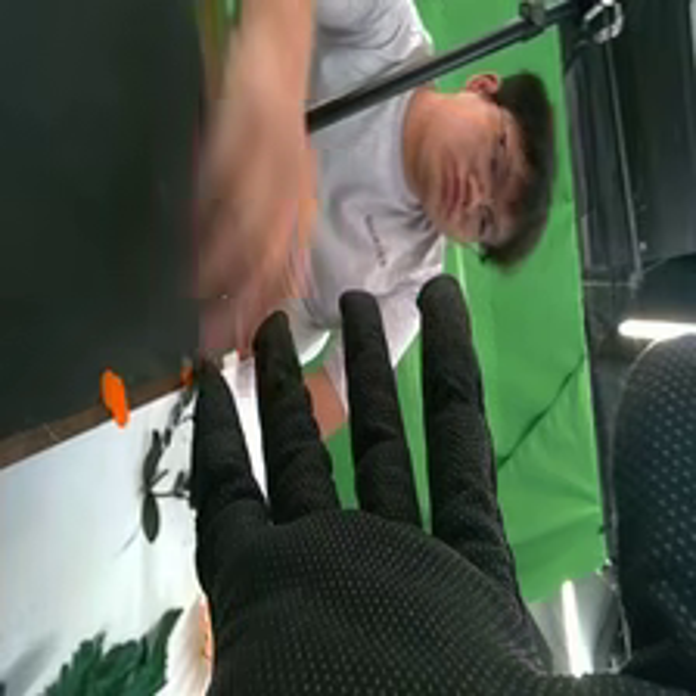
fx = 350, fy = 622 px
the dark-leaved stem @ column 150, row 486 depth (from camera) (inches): 9.1
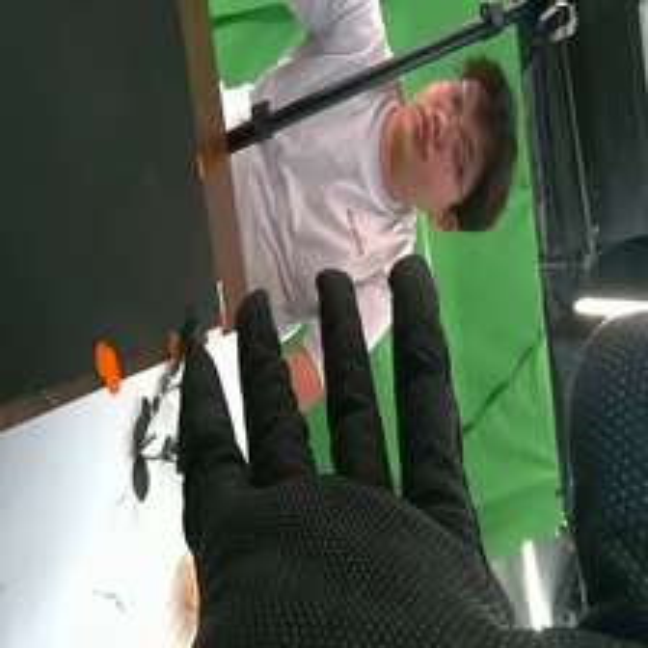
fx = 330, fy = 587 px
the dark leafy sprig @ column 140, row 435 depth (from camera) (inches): 9.2
